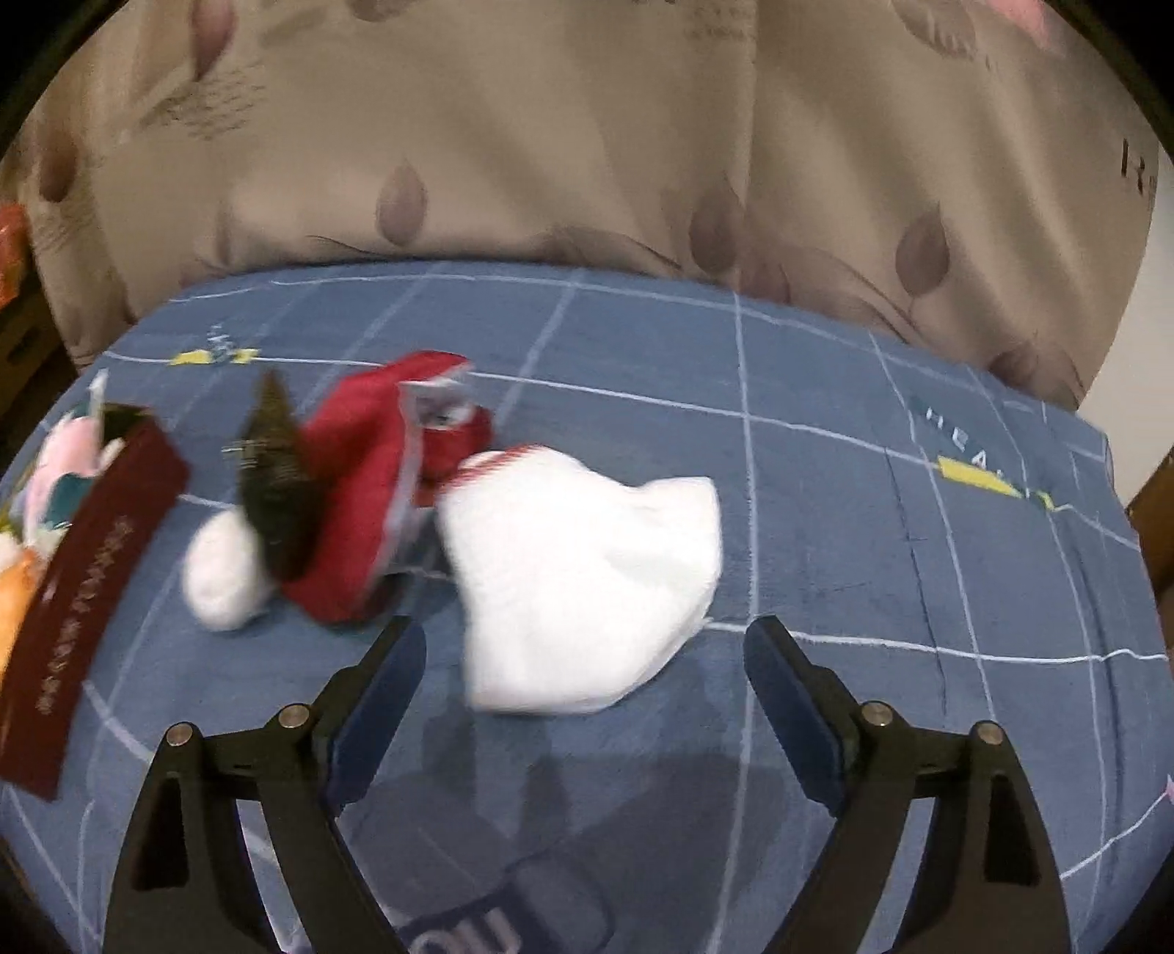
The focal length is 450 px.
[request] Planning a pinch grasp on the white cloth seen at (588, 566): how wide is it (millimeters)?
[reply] Roughly 81 millimeters.
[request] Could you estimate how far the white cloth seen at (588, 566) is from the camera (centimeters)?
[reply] Roughly 13.5 centimeters.
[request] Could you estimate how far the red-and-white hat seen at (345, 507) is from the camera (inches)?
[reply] Roughly 5.1 inches.
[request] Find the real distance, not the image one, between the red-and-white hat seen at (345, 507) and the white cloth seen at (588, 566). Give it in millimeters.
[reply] Roughly 78 millimeters.
